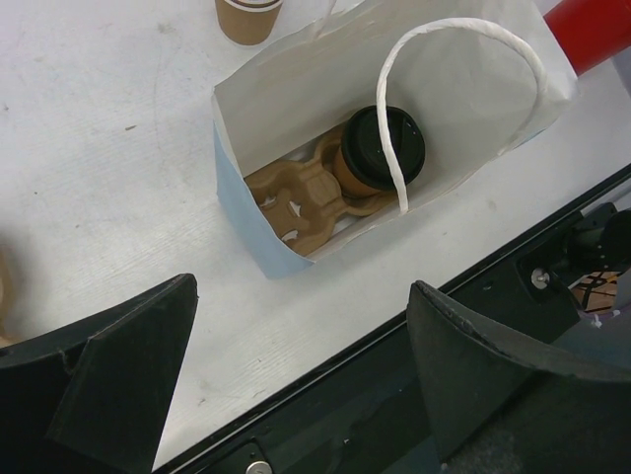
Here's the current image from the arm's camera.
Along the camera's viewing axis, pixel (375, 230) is 49.5 cm out.
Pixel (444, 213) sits 52.1 cm from the camera.
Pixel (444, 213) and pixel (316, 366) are 26.0 cm apart.
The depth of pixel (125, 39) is 44.6 cm.
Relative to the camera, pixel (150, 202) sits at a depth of 43.5 cm.
